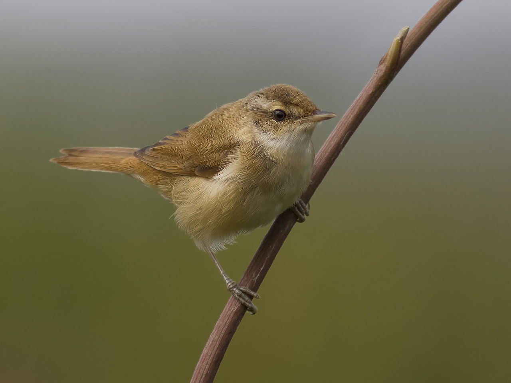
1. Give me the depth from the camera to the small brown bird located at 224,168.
The camera is 27.9 cm from the small brown bird located at 224,168.
